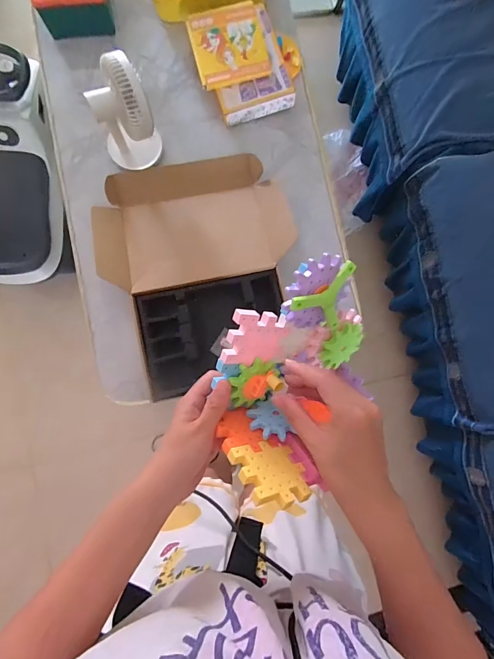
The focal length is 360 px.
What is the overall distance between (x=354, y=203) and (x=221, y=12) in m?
0.715

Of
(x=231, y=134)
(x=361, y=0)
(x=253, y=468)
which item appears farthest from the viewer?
(x=361, y=0)

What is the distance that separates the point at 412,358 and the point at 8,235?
4.492 ft

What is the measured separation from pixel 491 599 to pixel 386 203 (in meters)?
1.299

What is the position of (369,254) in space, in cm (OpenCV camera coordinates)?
(47.1, -28.7, 134.2)

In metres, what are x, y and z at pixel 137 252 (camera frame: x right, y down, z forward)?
(-0.266, -0.187, 0.893)

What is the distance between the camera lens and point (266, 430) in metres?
0.345

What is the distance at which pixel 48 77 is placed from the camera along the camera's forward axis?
38.14 inches

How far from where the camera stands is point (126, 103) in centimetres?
74.4

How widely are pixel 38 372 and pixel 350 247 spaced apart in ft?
4.166

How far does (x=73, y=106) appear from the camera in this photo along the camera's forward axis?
952 mm

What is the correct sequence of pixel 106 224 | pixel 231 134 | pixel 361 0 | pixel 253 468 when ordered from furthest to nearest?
1. pixel 361 0
2. pixel 231 134
3. pixel 106 224
4. pixel 253 468

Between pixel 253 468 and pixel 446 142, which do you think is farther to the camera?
pixel 446 142

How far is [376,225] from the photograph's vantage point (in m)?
1.253

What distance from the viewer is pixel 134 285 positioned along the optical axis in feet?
2.847

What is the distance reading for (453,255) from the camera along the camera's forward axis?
97.7cm

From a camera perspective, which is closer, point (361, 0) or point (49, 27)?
point (49, 27)

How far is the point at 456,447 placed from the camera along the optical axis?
1.066 m

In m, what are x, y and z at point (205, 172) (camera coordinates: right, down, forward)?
(-0.104, -0.407, 0.931)

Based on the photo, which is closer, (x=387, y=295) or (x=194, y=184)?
(x=194, y=184)

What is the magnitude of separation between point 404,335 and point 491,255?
1.292 ft

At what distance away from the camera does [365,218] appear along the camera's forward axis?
4.253ft

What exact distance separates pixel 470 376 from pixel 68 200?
1186 mm
